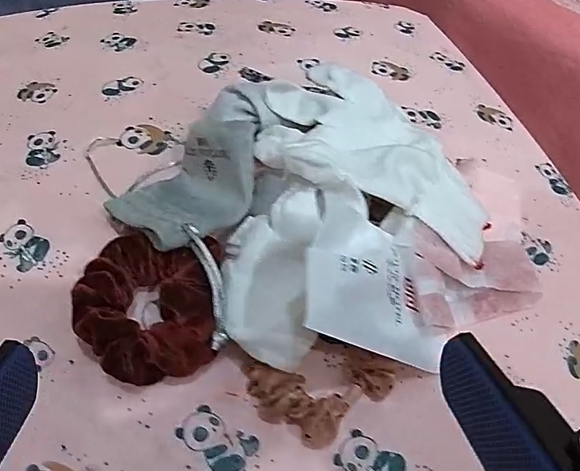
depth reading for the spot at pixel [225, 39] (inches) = 16.0
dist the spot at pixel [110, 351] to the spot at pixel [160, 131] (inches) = 6.7
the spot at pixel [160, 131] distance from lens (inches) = 12.6
